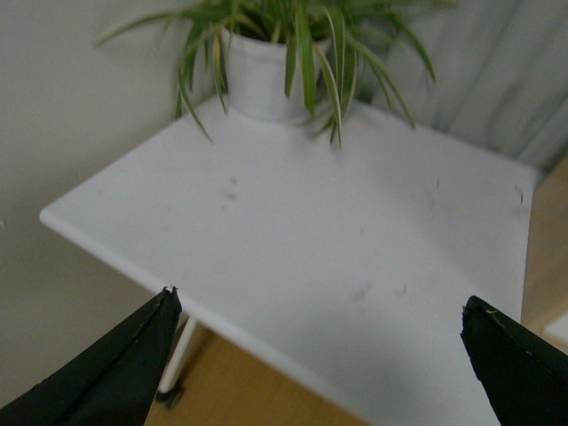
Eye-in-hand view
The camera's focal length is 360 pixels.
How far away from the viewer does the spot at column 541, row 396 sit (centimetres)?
It's 7 cm away.
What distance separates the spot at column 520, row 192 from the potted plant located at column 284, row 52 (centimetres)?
I get 40 cm.
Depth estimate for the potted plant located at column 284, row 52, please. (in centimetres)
Looks like 46 cm.
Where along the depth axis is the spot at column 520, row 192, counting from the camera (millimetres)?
Looks like 528 mm.
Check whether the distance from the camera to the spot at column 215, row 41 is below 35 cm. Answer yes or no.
no
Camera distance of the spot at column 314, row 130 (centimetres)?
57 cm or so.
